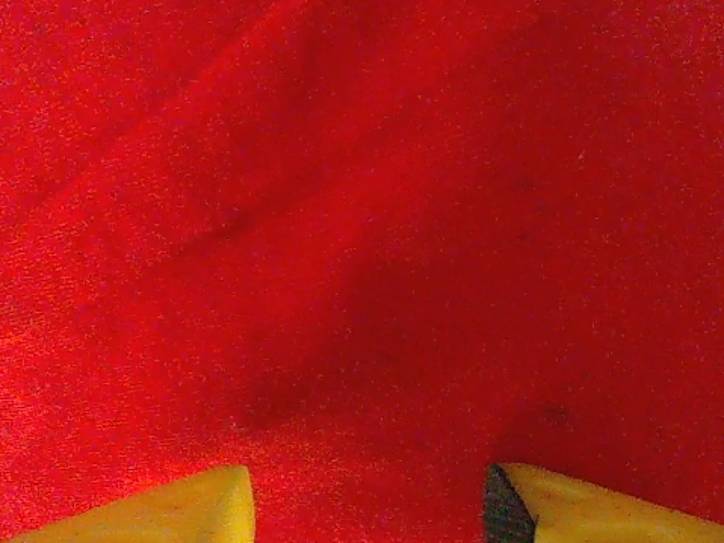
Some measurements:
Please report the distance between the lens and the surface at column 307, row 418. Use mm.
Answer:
About 100 mm from the camera.
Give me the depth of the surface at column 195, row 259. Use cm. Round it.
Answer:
9 cm, roughly.
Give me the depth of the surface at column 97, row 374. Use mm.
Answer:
Its depth is about 105 mm.
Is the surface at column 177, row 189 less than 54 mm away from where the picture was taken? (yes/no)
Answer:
no
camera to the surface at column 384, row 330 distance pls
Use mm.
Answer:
That's 92 mm.
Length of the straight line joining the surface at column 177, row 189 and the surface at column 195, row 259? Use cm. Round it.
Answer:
Looks like 1 cm.
